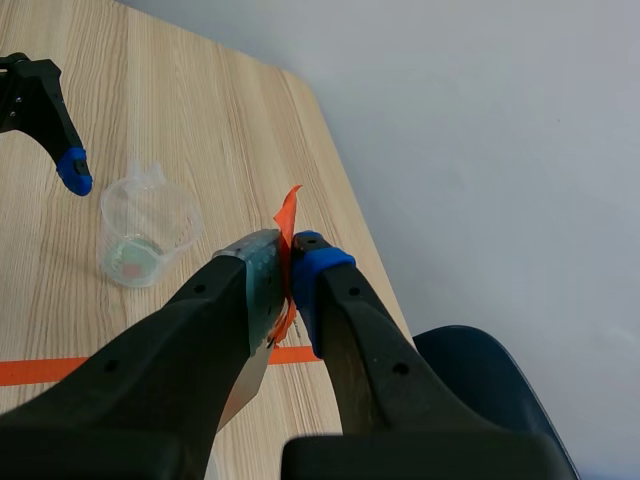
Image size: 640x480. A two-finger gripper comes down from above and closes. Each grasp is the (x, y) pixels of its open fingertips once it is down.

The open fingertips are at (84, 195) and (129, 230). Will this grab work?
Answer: Yes

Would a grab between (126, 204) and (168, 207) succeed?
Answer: No

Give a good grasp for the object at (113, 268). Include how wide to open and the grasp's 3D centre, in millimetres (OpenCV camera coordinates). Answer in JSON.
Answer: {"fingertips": [[72, 206], [140, 223]], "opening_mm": 60, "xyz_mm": [-210, -21, 374]}

